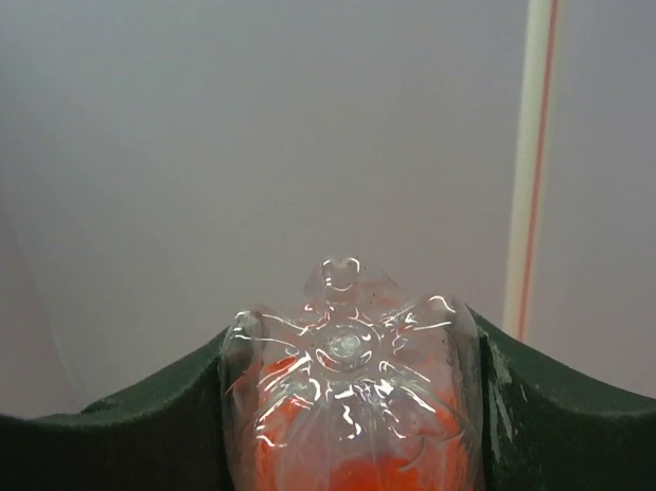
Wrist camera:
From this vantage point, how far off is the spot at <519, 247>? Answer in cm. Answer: The spot at <519, 247> sits about 57.8 centimeters away.
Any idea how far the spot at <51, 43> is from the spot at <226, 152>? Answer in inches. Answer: Around 11.0 inches, point to point.
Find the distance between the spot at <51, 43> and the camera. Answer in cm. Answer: Close to 63.8 centimeters.
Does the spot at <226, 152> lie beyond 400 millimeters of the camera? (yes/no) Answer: yes
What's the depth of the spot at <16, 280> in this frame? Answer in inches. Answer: 30.4 inches, roughly.
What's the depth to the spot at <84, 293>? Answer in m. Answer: The spot at <84, 293> sits about 0.797 meters away.
